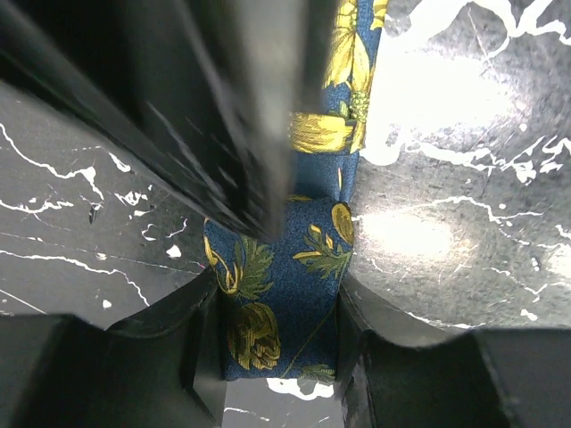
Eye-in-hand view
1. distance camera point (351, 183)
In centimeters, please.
13cm.
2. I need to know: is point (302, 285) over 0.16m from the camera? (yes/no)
no
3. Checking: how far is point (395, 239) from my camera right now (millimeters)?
Point (395, 239) sits about 150mm away.
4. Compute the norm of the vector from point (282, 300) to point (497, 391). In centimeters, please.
~7cm
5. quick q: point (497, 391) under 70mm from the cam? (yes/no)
yes
